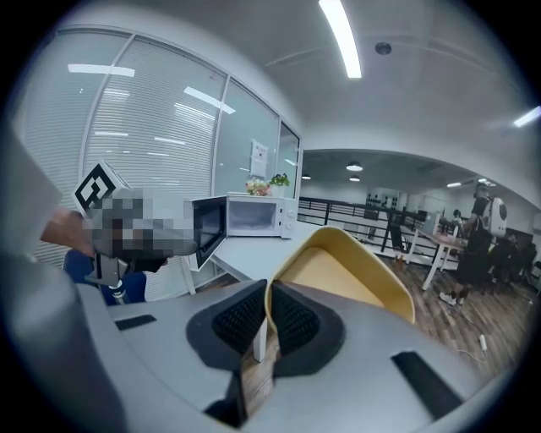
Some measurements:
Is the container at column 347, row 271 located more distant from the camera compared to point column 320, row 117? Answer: no
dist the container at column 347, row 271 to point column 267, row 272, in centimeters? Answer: Approximately 35 centimeters.
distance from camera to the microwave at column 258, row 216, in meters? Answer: The camera is 0.80 meters from the microwave at column 258, row 216.
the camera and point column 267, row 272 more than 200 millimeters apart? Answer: yes
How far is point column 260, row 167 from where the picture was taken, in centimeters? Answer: Around 171 centimeters.
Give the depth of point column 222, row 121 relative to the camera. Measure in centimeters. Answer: 110 centimeters from the camera.
